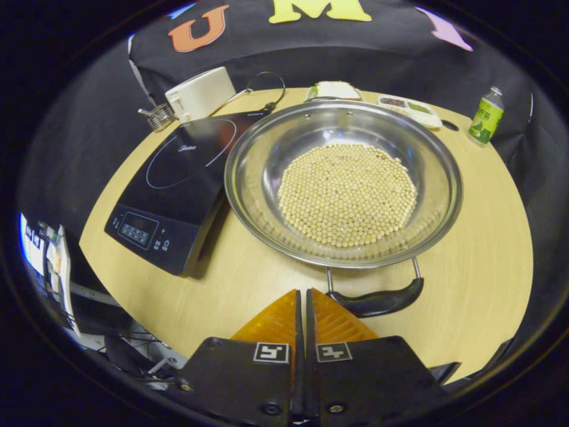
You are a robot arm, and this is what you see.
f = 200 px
* **est. distance the induction cooktop near [181, 178] to the pot near [343, 184] (cm):** 23.6
* **est. distance the surface at [245, 98] to the surface at [361, 121] (cm):** 49.2
* **est. distance the surface at [168, 119] to the surface at [297, 279] (cm):** 73.8
* **est. distance the surface at [248, 88] to the surface at [349, 178] (cm):** 58.4
* **the surface at [248, 88] range from camera (cm):** 53.3
* **the pot near [343, 184] camera range (cm):** 23.5
* **farther from viewpoint the surface at [245, 98] vs the induction cooktop near [181, 178]:** surface at [245, 98]
